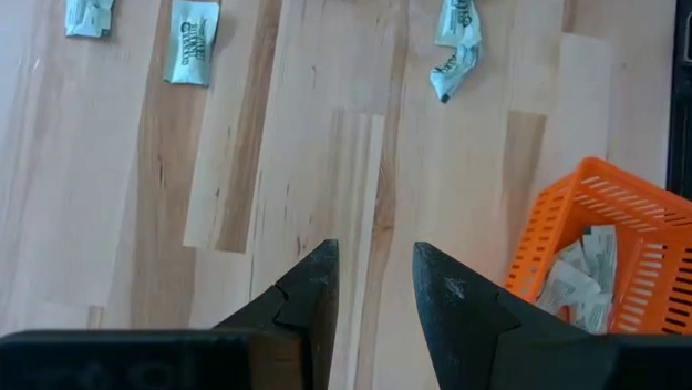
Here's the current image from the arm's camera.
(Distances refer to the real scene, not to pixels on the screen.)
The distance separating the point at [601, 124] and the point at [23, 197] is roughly 42.8 cm.
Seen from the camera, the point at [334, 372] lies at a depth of 25.2 cm.
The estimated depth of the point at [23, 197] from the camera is 24.6 cm.
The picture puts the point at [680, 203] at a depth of 21.6 cm.
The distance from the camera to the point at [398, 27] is 27.3 cm.
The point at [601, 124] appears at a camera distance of 27.8 cm.
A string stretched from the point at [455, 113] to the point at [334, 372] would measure 20.9 cm.
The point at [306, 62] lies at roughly 26.7 cm from the camera.
